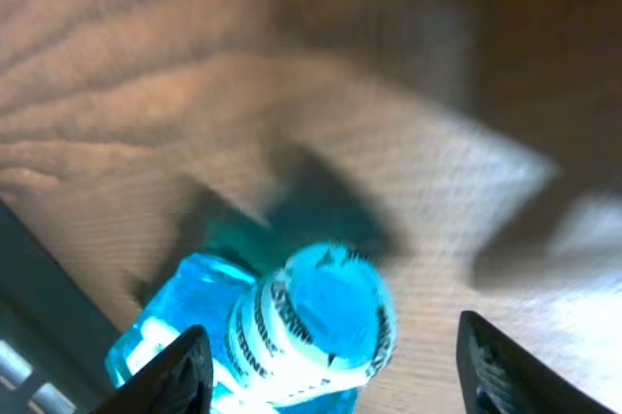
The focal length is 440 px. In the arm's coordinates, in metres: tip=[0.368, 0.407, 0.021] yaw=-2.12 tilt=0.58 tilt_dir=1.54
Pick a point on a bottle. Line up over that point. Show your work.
Bottle: pixel (300, 323)
Where the gripper would land: (321, 356)
Offset right in the picture ≈ -0.006 m
Offset up in the picture ≈ 0.007 m
Picture right, in the arm's axes = (cos(yaw), sin(yaw)) = (cos(-2.12), sin(-2.12)) = (-0.522, -0.853)
Picture up, in the arm's axes = (-sin(yaw), cos(yaw)) = (0.853, -0.522)
Move = offset right × picture right + offset up × picture up = -0.006 × (-0.522, -0.853) + 0.007 × (0.853, -0.522) = (0.009, 0.001) m
Goal = tip + move = (0.368, 0.407) + (0.009, 0.001) = (0.377, 0.408) m
Length of the move = √(0.009² + 0.001²) = 0.009 m
Already lined up (within 0.02 m)? 0.009 < 0.02, so yes
